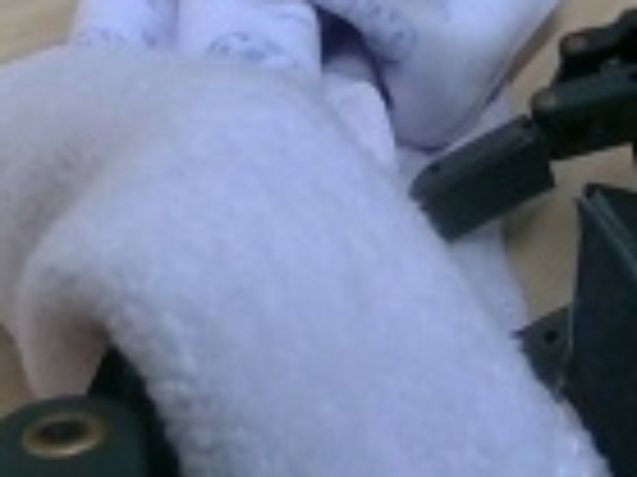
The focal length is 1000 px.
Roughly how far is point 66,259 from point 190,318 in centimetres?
1.6

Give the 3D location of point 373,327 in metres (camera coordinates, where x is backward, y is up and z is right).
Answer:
(-0.087, -0.008, 0.005)

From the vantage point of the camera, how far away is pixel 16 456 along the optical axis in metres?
0.07

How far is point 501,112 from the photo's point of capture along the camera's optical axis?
334 mm

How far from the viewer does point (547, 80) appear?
14.19 inches

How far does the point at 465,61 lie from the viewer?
297 millimetres

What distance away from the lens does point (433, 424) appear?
83 millimetres

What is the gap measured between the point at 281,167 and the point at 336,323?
0.02m

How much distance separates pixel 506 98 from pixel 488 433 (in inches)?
10.59

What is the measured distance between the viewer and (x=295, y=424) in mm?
80

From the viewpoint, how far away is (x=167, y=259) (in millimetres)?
86

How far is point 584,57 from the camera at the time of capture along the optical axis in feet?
0.91

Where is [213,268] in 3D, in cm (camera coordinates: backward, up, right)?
(-8.6, -0.3, -0.9)

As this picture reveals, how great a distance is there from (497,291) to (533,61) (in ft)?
0.41

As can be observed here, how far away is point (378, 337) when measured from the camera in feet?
0.28

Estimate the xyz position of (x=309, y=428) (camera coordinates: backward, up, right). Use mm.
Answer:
(-80, -15, -1)

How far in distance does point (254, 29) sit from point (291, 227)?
0.639ft
